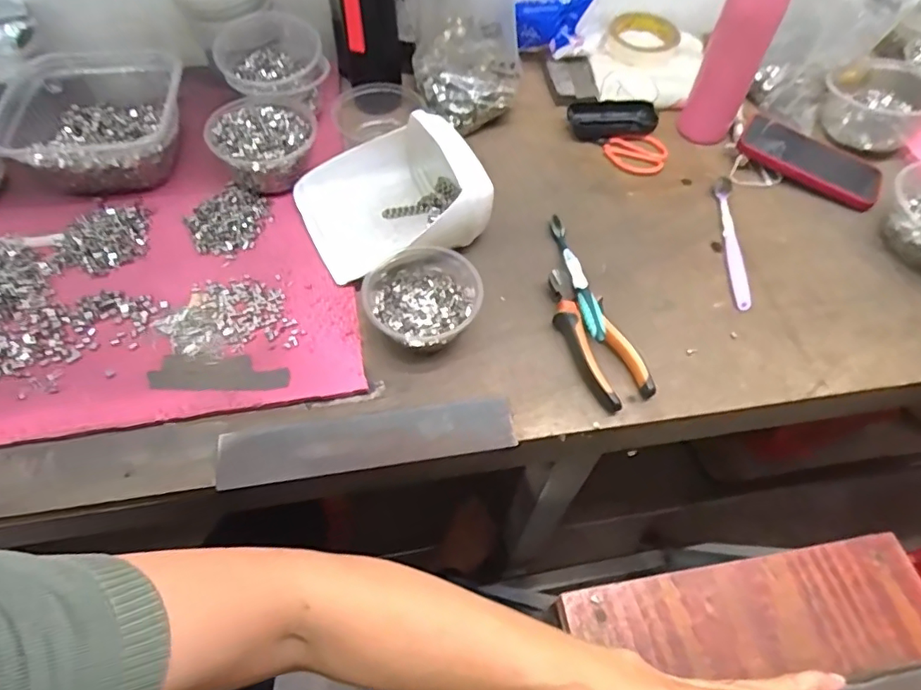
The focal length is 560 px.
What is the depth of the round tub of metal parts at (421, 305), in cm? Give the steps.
Edges: (360, 298), (483, 298)
True span parallel to the image plane ~ 11.8 cm
Apparent span = 483 - 360 = 123 px
Distance = focal length * true span / apparent span = 560 * 11.8 / 123 = 53.7 cm
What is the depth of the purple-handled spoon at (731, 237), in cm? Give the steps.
Edges: (721, 177), (743, 311)
True span parallel to the image plane ~ 14.8 cm
Apparent span = sqrt((743 - 721)**2 + (311 - 177)**2) = 136 px
Distance = focal length * true span / apparent span = 560 * 14.8 / 136 = 60.9 cm
